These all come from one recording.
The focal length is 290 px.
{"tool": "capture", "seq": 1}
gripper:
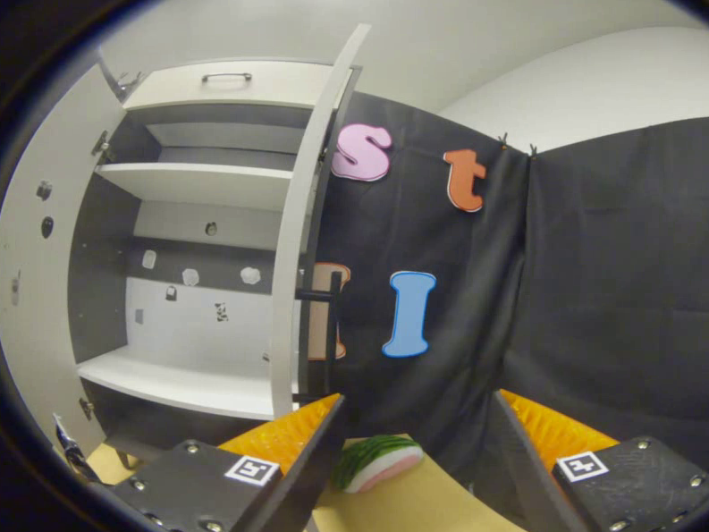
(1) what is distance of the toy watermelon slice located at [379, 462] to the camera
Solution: 25.8in
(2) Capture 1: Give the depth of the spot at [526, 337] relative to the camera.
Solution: 33.4in
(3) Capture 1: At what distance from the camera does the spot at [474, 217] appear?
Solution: 35.9in
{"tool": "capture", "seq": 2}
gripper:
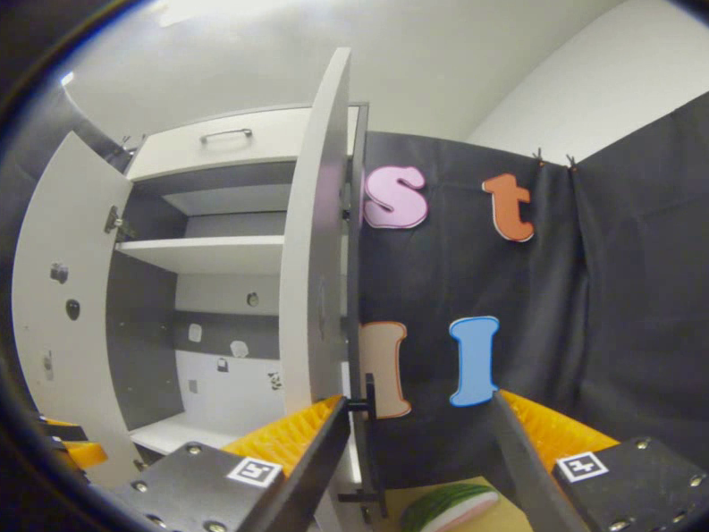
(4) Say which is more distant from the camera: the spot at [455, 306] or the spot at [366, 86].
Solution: the spot at [366, 86]
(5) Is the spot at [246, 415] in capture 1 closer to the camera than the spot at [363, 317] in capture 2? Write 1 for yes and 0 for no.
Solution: 1
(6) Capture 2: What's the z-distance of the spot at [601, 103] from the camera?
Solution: 28.9in
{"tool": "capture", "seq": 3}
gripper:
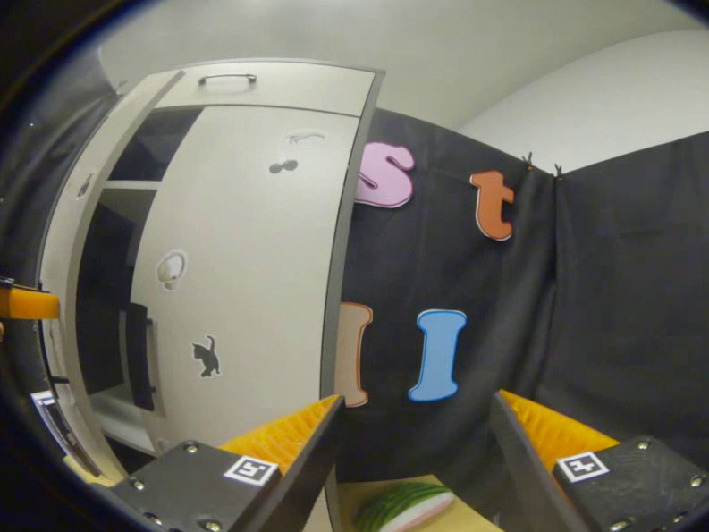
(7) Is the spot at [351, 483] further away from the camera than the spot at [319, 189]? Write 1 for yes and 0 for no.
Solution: 1
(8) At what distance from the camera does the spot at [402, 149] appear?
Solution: 30.5in
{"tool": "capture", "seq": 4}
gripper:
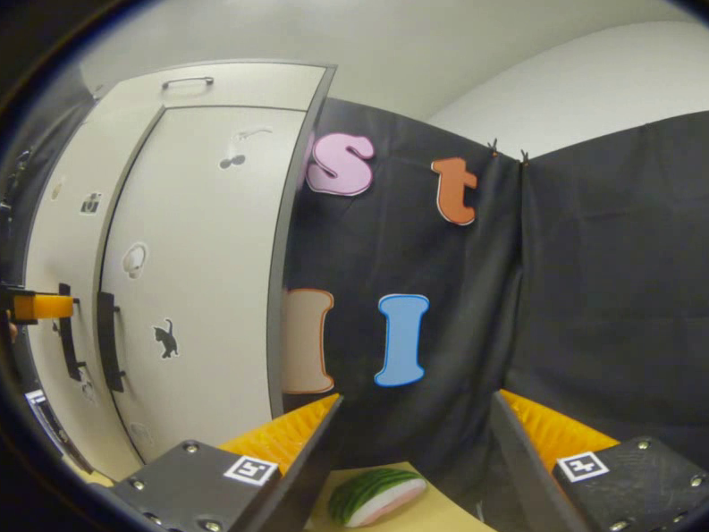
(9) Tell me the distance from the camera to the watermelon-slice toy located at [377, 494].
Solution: 21.2in
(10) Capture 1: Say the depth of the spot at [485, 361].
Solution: 36.0in
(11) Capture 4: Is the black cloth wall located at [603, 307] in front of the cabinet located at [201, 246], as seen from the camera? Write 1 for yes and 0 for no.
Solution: 0
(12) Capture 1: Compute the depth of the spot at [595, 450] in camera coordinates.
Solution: 2.1in
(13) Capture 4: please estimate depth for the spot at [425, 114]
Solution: 82.6in
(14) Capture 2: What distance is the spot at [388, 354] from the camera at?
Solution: 28.8in
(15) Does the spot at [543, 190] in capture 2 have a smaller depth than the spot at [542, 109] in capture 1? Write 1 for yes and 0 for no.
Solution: 1
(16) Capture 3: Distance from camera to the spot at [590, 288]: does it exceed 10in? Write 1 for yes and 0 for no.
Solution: 1
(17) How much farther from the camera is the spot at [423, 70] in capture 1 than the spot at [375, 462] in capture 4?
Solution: 33.1in
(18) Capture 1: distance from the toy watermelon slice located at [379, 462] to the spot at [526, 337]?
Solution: 27.4in
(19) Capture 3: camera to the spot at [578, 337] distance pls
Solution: 26.3in
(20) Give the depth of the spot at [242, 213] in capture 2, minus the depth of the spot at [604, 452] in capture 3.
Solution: 24.9in
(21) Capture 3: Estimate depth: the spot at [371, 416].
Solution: 28.3in
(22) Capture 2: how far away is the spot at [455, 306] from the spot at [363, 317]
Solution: 10.1in
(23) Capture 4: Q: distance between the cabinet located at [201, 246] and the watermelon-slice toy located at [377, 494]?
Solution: 30.8in
